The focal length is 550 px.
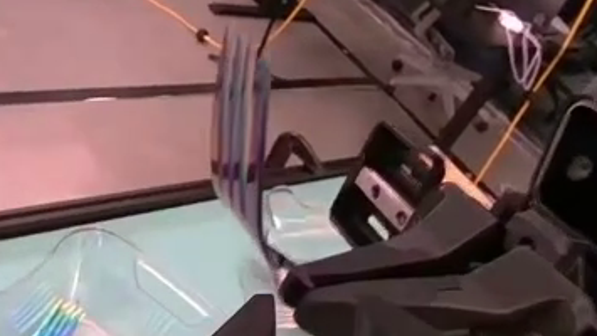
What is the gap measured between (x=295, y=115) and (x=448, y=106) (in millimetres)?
1076

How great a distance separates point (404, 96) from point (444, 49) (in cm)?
33.5

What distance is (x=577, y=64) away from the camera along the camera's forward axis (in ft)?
11.96

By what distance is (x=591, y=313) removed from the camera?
0.514 ft

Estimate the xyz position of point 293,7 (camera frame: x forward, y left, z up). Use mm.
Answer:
(3236, 38, 915)

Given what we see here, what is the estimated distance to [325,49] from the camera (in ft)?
10.42

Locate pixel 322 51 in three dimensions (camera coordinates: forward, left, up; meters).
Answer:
(3.138, -0.123, 0.646)

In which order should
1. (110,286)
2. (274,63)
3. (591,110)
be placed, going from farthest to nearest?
(274,63)
(110,286)
(591,110)

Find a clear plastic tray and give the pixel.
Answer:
[98, 276]

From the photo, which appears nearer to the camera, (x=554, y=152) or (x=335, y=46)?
(x=554, y=152)

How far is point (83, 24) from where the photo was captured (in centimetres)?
235.0

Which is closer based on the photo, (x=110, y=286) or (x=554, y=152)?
(x=554, y=152)

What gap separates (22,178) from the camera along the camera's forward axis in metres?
1.56

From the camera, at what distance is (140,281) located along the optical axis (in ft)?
1.67

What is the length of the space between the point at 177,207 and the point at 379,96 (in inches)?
100.01

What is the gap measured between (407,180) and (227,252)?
14.99 inches

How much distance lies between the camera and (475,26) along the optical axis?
215.4cm

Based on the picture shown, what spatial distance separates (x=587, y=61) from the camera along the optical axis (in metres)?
3.64
